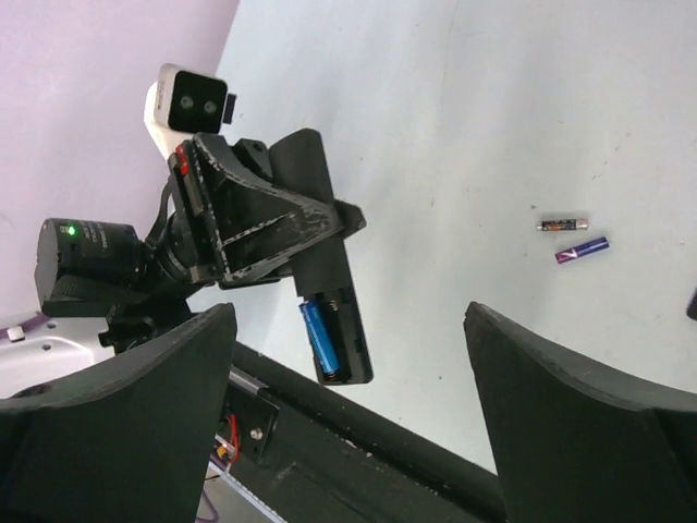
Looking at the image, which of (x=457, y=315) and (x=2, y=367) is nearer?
(x=2, y=367)

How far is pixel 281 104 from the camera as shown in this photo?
628mm

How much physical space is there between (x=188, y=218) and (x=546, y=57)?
384mm

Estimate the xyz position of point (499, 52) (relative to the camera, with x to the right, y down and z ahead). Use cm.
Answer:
(15.7, -22.8, 45.5)

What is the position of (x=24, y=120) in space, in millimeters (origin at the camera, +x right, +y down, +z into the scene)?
(-451, -197, 577)

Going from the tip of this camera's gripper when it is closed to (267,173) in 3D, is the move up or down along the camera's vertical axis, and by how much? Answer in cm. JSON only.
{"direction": "up", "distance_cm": 7.7}

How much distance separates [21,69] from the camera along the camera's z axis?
0.561 m

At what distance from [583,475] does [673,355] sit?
337mm

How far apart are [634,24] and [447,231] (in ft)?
0.832

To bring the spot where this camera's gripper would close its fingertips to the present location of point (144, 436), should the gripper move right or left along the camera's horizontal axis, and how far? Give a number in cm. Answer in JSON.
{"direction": "left", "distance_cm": 4.1}

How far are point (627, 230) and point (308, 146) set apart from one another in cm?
29.0

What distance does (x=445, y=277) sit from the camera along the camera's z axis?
0.442 meters

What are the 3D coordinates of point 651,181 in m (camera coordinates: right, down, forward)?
(0.255, -0.071, 0.359)

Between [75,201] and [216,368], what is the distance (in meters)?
0.658

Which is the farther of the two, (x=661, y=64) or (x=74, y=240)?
(x=661, y=64)

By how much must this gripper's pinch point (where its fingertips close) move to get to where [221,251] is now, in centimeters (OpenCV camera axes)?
(-7.9, -2.5, 10.8)

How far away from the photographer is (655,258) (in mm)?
349

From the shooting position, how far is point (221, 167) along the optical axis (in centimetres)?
26.0

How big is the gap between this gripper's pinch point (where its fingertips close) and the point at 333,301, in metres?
0.094

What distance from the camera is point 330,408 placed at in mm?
493

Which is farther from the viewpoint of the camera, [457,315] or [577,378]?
[457,315]

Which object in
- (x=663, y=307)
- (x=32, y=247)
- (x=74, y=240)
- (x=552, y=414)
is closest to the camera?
(x=552, y=414)

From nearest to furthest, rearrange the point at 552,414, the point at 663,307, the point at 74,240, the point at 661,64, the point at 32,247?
the point at 552,414 → the point at 74,240 → the point at 663,307 → the point at 661,64 → the point at 32,247

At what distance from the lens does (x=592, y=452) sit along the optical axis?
0.071 meters

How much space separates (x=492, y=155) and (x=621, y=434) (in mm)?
413

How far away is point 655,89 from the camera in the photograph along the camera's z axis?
1.213 ft

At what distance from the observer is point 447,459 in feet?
1.347
